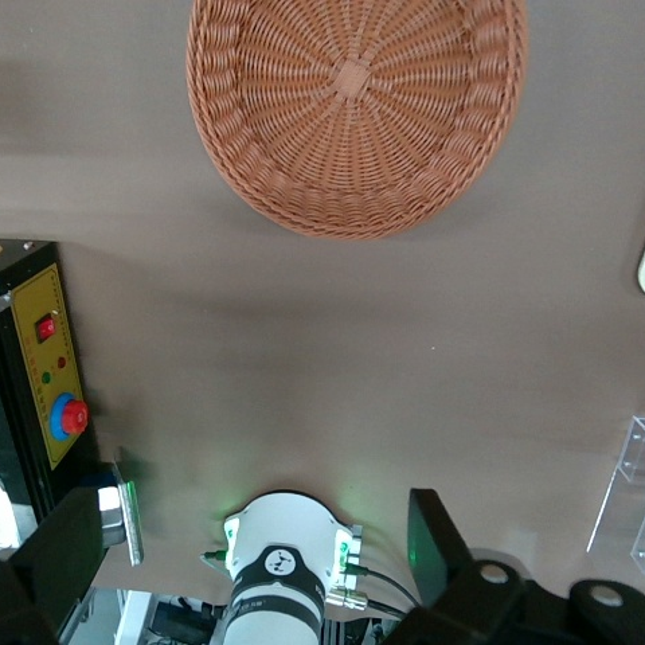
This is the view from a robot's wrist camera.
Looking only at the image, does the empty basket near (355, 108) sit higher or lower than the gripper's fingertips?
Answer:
higher
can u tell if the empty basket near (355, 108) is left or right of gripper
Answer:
right
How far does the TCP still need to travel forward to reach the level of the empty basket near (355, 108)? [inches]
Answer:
15.1 inches
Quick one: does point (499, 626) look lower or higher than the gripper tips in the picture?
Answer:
lower
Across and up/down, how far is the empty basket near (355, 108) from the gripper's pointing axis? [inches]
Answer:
right 2.8 inches; up 8.2 inches
